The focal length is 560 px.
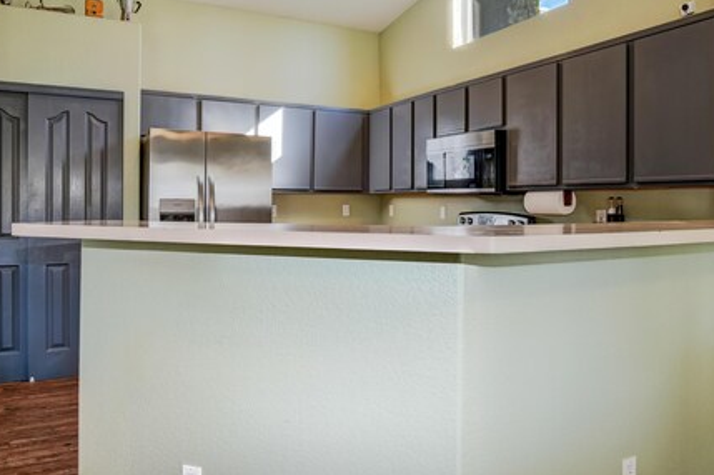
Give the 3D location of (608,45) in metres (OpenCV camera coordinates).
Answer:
(1.37, -1.05, 2.99)

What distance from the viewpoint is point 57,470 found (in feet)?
8.72

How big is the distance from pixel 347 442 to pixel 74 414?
7.89 feet

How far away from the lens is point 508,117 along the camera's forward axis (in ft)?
12.1

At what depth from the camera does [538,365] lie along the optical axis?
1.66 meters

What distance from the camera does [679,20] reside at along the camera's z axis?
2627mm

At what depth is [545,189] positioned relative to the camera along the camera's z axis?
3.54m

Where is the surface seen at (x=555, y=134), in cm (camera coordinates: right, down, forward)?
(120, -63, 336)

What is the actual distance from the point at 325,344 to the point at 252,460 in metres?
0.43

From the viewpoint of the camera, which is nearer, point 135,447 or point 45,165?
point 135,447

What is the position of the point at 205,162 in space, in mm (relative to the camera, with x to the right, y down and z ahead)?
(-1112, -554, 4051)

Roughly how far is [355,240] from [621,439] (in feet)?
3.90

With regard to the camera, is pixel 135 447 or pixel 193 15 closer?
pixel 135 447

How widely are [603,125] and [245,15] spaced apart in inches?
133

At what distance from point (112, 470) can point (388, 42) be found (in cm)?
469

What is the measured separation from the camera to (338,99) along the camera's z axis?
552 cm

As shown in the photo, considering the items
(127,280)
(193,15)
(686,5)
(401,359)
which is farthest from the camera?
(193,15)

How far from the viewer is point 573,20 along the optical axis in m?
3.59

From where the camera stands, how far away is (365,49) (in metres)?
5.62

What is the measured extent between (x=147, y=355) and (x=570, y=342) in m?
1.32

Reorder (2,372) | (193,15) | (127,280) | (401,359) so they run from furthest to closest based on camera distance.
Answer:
(193,15), (2,372), (127,280), (401,359)

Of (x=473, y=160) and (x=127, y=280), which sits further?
(x=473, y=160)

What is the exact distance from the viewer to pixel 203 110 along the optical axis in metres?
4.55
